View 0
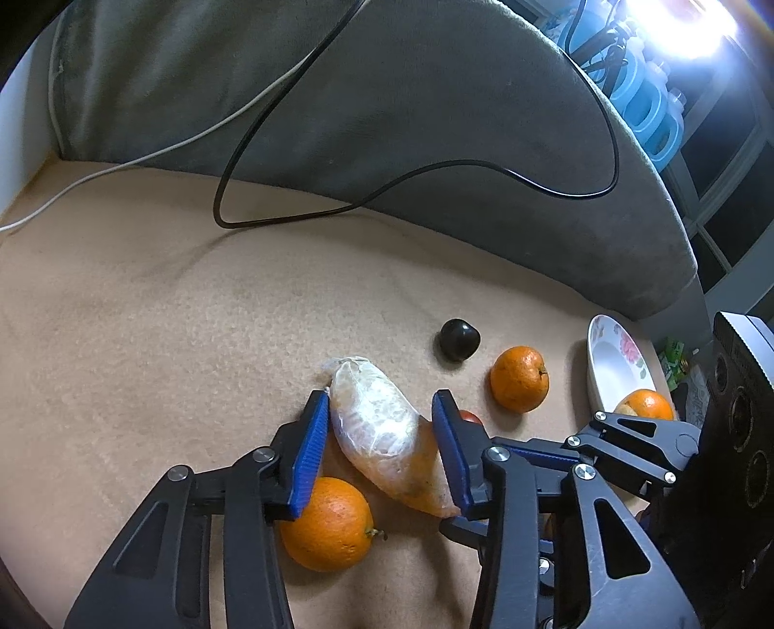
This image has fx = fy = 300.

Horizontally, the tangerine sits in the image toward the right.
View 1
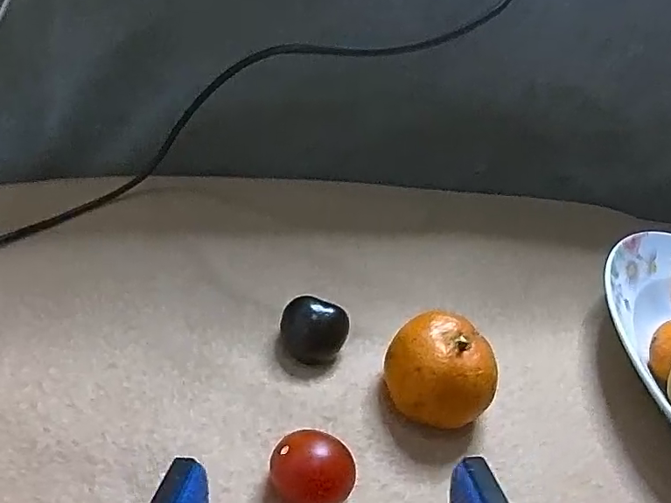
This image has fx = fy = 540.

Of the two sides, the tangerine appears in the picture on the right.
